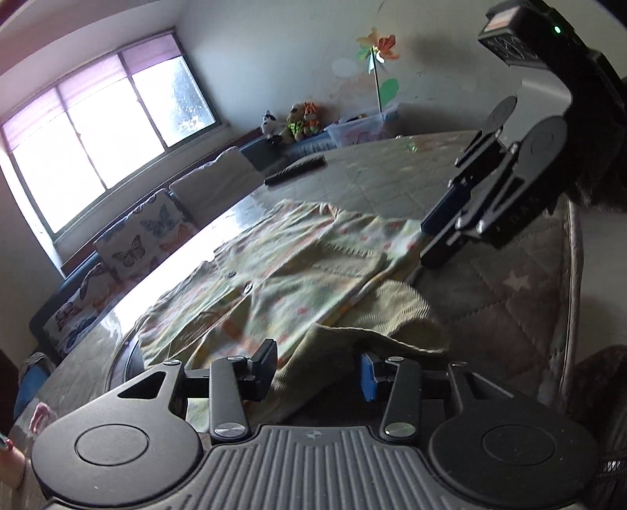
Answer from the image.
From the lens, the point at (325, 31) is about 1.4 metres away.
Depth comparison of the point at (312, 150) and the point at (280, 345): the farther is the point at (312, 150).
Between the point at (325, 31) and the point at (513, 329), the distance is 2.1 metres.
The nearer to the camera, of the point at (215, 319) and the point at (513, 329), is the point at (513, 329).
